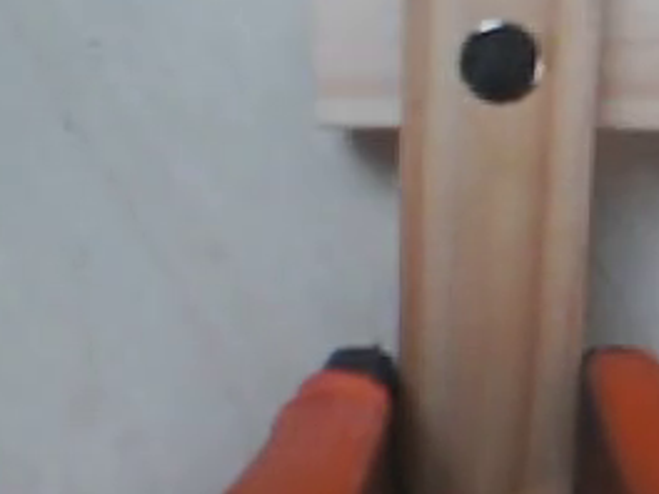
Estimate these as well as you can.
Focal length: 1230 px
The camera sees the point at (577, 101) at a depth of 0.103 m.
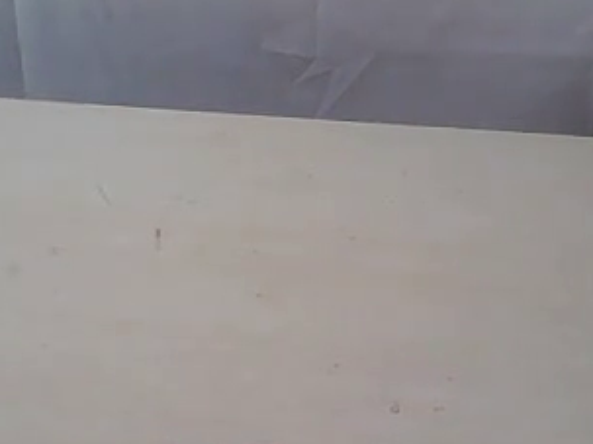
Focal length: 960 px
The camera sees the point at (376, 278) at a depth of 0.511 m.
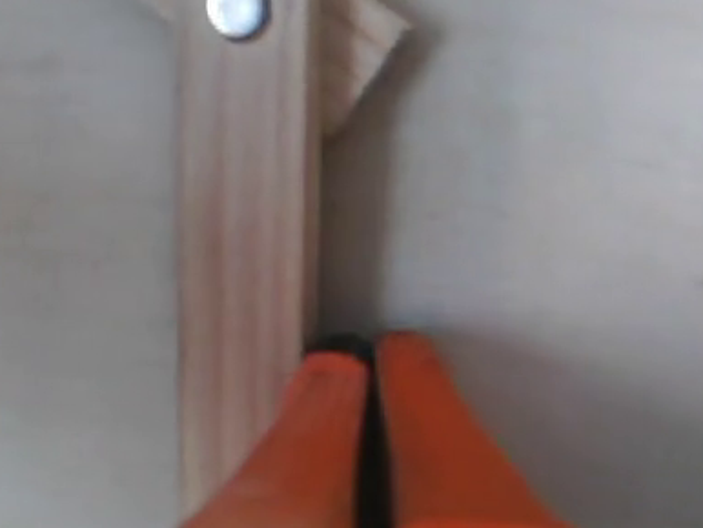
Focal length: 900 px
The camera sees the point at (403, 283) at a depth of 0.127 m.
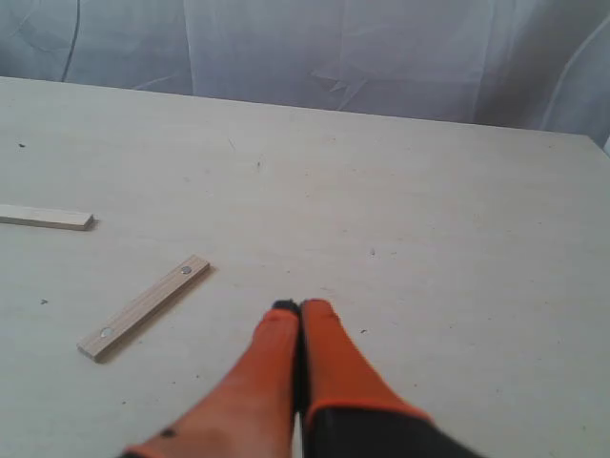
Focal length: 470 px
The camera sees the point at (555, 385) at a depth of 0.317 m.
